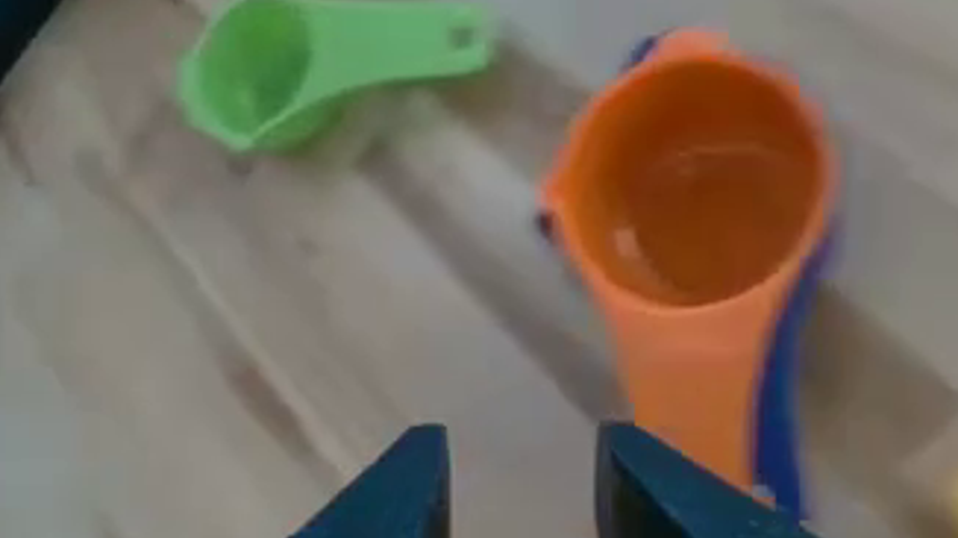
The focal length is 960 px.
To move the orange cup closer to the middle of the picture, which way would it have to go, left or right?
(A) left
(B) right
(A)

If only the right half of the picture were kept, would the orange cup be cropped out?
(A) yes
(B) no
(B)

